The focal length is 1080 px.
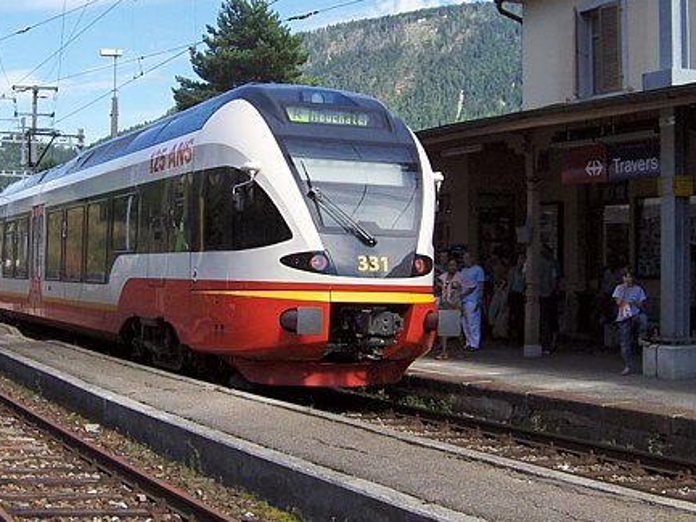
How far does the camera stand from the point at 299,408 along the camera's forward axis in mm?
10129

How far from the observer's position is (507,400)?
11917 mm

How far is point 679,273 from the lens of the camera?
13.7m

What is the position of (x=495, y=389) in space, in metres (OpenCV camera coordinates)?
(1.62, 1.41, 12.04)

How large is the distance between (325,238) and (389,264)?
808mm

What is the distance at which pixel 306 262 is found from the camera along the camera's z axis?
10.7 metres

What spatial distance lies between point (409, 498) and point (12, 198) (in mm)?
19504

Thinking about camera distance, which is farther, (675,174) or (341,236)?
(675,174)

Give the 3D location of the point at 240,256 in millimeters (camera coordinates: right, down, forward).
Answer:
(-1114, -50, 11104)

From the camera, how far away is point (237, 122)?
1145 centimetres

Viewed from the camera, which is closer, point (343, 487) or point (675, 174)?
point (343, 487)

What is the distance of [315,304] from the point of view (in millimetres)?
10730

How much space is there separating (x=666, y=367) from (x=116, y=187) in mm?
7749

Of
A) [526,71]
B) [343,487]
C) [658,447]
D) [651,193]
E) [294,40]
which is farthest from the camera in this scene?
[294,40]

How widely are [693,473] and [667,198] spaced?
549 cm

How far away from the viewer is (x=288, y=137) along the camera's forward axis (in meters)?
11.2

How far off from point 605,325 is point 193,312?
8547 mm

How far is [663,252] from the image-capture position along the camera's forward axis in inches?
545

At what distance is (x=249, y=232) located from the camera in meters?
11.1

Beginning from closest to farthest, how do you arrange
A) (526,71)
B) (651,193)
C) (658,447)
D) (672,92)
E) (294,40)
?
(658,447)
(672,92)
(651,193)
(526,71)
(294,40)

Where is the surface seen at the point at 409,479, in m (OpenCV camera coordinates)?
(0.39, 1.40, 7.00)

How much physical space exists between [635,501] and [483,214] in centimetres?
1386

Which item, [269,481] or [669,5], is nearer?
[269,481]
